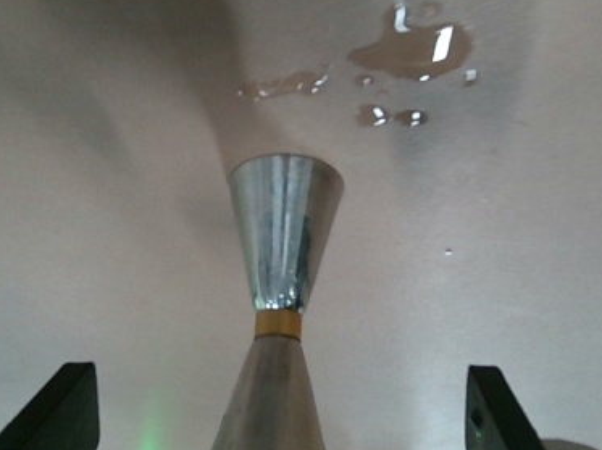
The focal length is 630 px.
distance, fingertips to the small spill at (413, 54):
9.8 cm
